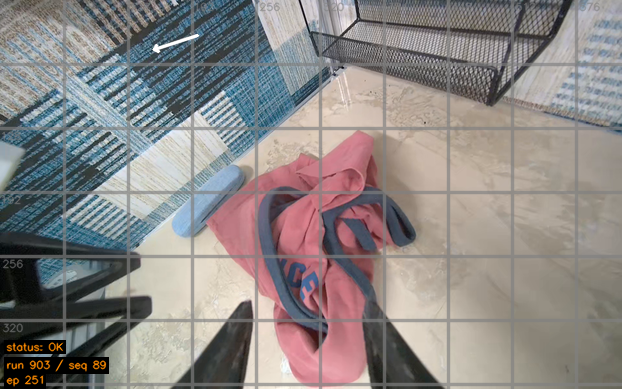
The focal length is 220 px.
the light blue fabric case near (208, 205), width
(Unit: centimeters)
5.2 centimeters
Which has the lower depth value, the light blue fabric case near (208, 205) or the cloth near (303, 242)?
The cloth
